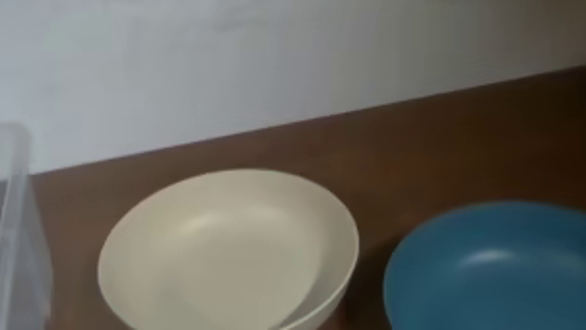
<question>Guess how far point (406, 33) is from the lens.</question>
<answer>~0.720 m</answer>
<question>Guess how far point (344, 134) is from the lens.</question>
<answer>~0.712 m</answer>
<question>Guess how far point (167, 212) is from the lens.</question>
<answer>~0.556 m</answer>
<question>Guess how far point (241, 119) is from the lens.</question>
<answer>~0.723 m</answer>
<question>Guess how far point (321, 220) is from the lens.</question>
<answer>~0.536 m</answer>
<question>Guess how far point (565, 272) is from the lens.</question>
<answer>~0.499 m</answer>
